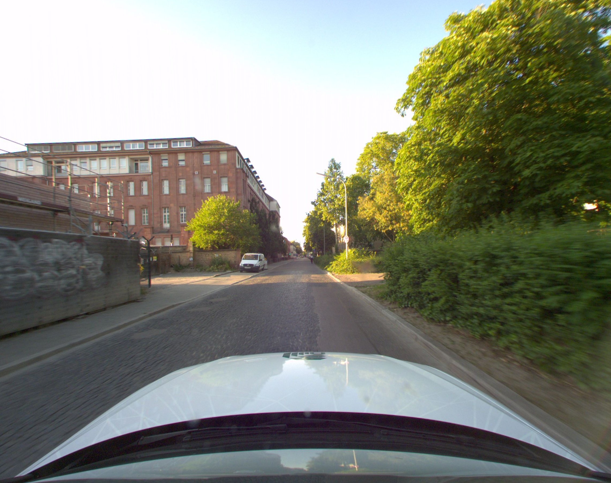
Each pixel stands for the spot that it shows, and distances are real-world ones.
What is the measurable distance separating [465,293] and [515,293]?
109 centimetres

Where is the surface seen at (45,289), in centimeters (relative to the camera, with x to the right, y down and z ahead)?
(-587, 108, 572)

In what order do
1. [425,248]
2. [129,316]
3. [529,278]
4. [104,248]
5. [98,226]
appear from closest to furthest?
1. [529,278]
2. [425,248]
3. [129,316]
4. [104,248]
5. [98,226]

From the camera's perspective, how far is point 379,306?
681 centimetres

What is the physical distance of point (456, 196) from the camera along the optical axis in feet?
34.8

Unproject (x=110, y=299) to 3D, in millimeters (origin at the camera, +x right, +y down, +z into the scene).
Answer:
(-5859, 1739, 7619)

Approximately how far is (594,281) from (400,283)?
495 cm

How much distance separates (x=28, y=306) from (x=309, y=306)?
6.32 meters

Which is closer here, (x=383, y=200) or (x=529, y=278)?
(x=529, y=278)

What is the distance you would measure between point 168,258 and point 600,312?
30.2 m

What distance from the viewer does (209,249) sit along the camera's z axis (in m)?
28.4

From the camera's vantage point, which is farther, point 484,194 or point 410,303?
point 484,194

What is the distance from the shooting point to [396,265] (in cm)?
741

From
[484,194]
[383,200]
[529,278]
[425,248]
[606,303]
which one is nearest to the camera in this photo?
[606,303]

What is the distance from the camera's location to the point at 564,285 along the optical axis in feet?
10.5

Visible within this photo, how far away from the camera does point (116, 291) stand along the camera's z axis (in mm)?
7934

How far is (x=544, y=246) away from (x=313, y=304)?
549 cm

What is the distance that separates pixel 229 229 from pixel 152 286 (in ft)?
47.8

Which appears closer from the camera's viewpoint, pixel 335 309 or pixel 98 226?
pixel 335 309

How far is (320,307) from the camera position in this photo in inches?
282

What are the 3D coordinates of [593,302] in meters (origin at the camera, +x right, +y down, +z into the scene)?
(3.10, 0.66, 2.85)

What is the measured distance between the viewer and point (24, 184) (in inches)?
406

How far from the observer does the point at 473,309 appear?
468cm
